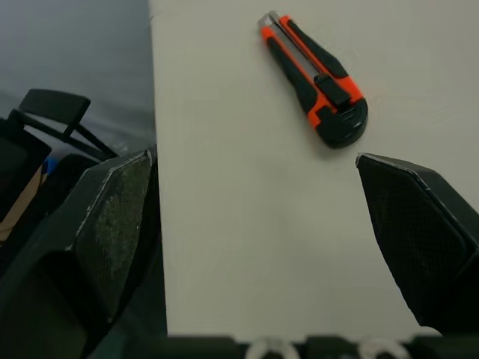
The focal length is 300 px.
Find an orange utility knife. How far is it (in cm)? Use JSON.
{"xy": [331, 100], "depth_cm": 20.3}
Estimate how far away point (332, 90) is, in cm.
20.6
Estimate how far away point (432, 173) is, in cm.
7.1
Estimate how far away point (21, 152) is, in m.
0.79
